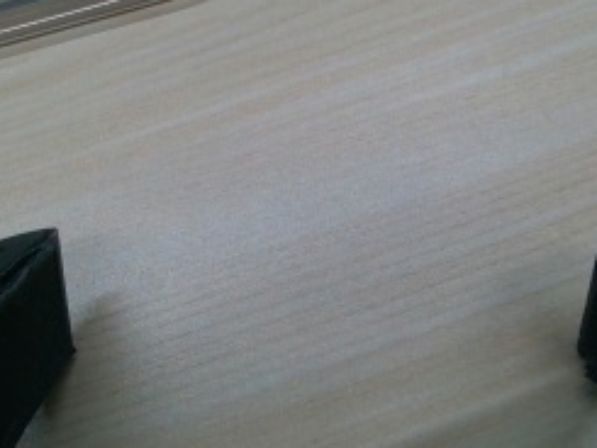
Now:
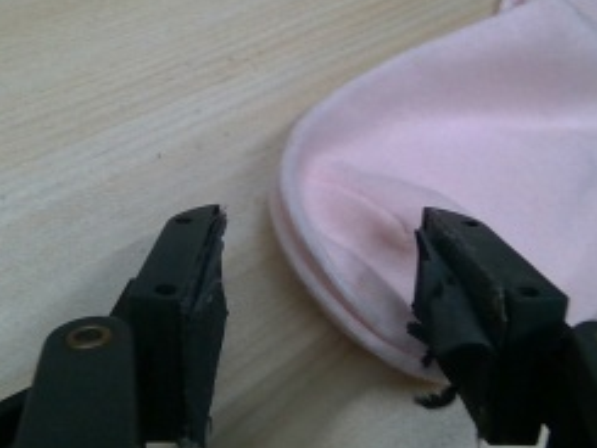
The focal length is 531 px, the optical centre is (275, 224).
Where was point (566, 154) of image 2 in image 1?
out of view
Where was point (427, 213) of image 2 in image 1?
on the gripper
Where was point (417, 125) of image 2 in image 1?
out of view
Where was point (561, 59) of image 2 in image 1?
out of view
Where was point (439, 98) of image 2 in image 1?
out of view
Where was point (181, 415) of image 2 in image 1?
on the gripper
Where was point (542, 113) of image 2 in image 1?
out of view
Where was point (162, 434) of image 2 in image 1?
on the gripper
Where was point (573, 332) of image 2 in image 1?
on the gripper
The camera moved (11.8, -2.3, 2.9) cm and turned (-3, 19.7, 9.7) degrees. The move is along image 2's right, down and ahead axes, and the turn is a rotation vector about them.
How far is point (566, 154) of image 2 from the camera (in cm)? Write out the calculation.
Same point in image 1: out of view, so can't triangulate
Depth ≈ 14.0 cm
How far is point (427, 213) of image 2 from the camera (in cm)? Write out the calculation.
Same point in image 1: it moves with the camera, so can't triangulate
Depth ≈ 9.6 cm
